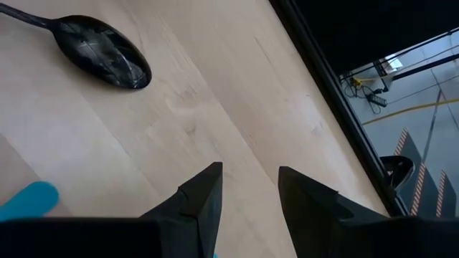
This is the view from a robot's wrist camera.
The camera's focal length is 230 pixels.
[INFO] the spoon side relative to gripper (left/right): left
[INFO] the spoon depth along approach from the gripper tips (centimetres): 6.8
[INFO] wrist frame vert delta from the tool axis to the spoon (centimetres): 5.6 up
